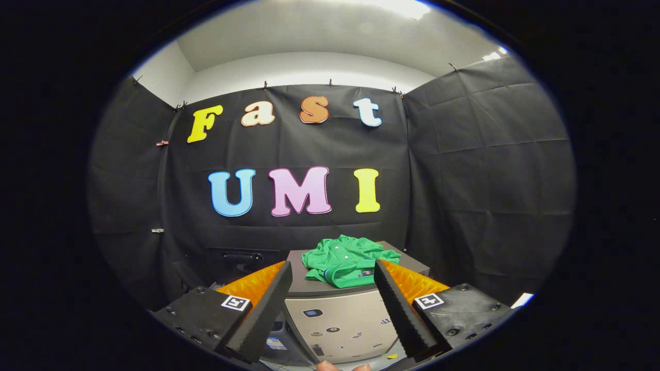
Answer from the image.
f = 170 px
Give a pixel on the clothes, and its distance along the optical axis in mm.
x=348, y=260, 410 mm
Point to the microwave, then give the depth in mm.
no microwave in this image
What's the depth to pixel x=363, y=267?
366 mm
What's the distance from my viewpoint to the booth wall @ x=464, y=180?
677 mm
